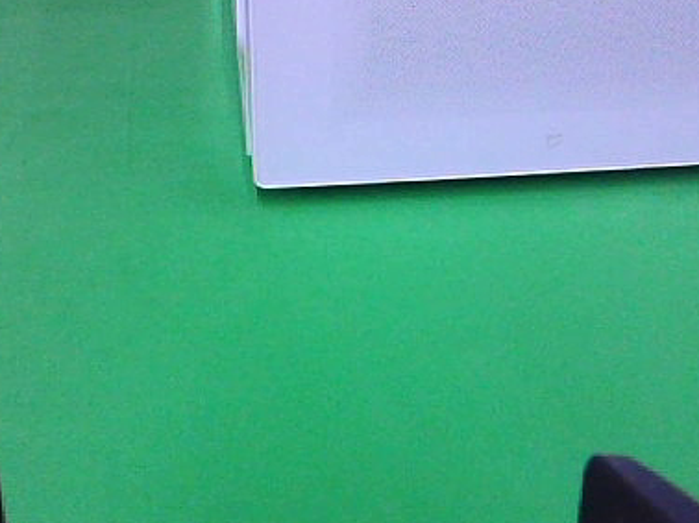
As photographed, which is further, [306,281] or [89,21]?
[89,21]

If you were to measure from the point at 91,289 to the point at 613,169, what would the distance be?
1.003 ft

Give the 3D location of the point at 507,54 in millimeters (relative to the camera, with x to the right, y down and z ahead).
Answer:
(81, -107, 482)

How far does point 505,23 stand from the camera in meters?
0.469

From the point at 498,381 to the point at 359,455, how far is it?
0.079 m

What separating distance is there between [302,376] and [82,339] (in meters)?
0.117

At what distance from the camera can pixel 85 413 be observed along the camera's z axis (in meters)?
0.433

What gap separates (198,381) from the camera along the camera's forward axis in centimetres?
44.6

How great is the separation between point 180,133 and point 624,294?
0.286 metres

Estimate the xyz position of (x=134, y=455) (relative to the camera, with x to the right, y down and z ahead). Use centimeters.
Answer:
(-10.0, 9.0, 41.7)

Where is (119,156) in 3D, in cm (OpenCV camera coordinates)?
(-14.4, -6.6, 56.7)

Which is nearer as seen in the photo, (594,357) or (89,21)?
(594,357)

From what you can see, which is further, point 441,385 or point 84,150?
point 84,150

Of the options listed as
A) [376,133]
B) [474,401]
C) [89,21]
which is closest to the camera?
[474,401]

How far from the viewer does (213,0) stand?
2.264 feet

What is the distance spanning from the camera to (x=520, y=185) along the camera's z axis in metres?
0.543

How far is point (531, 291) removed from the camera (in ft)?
1.595

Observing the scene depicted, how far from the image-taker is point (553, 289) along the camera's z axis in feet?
1.598

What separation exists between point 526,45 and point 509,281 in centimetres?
12.2

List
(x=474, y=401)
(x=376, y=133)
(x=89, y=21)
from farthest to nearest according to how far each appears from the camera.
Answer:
1. (x=89, y=21)
2. (x=376, y=133)
3. (x=474, y=401)

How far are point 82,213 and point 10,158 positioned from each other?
0.076 m

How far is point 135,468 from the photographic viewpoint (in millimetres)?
412

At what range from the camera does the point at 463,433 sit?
42.6cm
